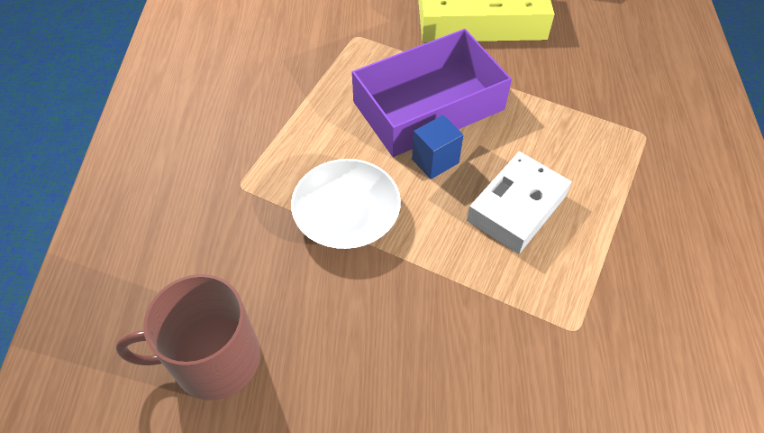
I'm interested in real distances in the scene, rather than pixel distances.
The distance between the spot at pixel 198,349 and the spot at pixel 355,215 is 9.1 in.
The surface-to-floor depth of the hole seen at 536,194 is 0.4 in.
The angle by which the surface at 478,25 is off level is 90 degrees.
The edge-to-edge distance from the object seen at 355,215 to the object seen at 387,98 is 1.6 in.
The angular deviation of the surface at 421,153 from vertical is 0 degrees.
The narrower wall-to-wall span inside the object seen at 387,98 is 4.1 in.
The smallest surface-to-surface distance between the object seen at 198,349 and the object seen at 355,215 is 4.4 in.
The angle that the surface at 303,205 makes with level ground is 45 degrees.
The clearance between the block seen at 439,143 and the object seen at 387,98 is 0.4 in.
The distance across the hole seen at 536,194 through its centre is 0.6 in.
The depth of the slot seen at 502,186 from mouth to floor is 0.4 in.
